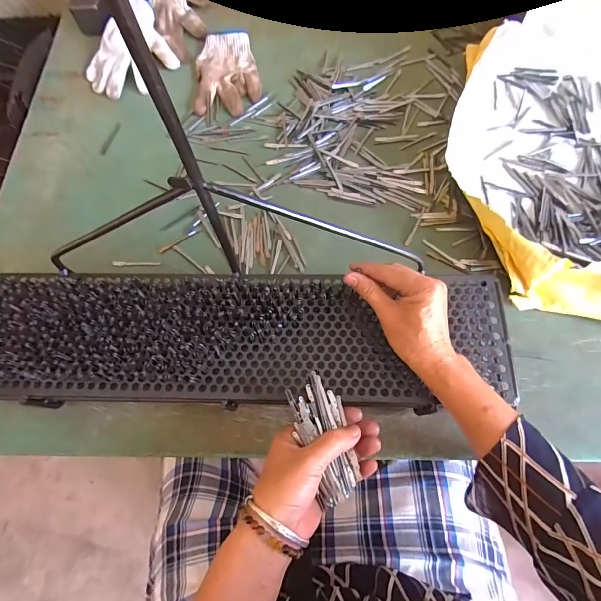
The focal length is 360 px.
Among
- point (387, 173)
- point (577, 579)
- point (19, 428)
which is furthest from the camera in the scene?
point (387, 173)

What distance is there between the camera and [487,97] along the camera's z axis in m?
0.59

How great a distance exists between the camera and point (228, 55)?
642 millimetres

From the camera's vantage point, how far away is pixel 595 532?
25.1 centimetres

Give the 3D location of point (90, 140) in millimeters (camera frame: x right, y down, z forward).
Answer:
(-352, -269, 604)

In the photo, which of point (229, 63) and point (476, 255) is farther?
point (229, 63)

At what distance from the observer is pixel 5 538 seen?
94.3 centimetres

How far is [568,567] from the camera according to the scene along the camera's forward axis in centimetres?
26.0

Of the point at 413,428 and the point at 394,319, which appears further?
the point at 413,428

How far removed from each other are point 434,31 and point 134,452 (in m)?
0.83

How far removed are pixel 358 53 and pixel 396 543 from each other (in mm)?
743

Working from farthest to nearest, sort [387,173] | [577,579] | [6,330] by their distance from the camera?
[387,173] > [6,330] > [577,579]

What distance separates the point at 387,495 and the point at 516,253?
0.33 metres

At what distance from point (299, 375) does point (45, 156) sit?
0.55 m

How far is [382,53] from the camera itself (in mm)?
638

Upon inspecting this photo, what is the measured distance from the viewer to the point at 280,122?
59.0 cm

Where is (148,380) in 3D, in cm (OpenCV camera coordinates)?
(-16.0, 8.3, 37.7)

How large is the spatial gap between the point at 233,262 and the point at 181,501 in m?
0.33

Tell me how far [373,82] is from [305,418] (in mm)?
568

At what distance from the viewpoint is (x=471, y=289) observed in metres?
0.41

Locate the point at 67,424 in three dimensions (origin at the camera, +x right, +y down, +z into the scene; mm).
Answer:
(-282, 151, 437)

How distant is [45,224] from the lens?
550 millimetres
